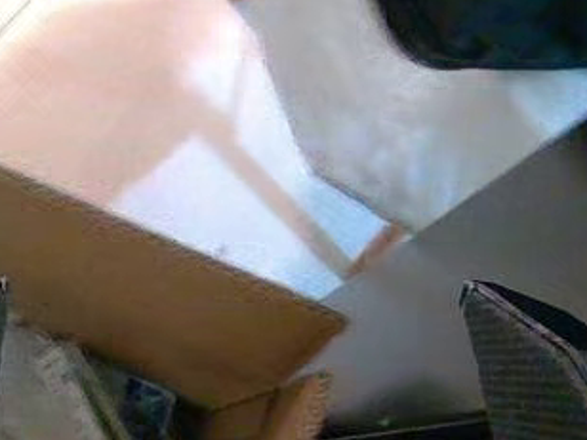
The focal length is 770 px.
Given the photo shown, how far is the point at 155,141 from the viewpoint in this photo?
82.9 cm

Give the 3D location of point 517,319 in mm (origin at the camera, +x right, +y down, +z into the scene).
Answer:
(28, 13, 103)

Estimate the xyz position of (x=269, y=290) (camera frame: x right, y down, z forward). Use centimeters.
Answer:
(-1.1, 3.1, 33.7)

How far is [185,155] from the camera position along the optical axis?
83.3 cm

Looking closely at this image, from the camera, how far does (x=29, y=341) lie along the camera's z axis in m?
0.594

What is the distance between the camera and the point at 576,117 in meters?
0.450

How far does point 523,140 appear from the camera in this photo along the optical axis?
18.36 inches

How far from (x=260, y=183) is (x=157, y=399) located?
287 millimetres

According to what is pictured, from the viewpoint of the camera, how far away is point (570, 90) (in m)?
0.450

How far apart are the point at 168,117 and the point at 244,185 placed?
11.5 cm

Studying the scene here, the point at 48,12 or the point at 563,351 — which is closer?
the point at 563,351

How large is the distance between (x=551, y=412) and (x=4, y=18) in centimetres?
85.2

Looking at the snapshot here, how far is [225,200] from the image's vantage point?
828 millimetres

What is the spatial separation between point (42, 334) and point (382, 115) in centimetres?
31.7

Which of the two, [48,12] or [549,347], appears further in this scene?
[48,12]

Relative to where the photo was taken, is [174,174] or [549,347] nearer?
[549,347]

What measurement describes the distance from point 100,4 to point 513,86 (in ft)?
1.850

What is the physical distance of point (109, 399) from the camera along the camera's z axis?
0.618 m

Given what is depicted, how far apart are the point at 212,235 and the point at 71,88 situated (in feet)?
0.748

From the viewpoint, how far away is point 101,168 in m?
0.805

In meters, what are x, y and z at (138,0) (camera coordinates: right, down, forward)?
(-0.182, -0.257, 0.875)
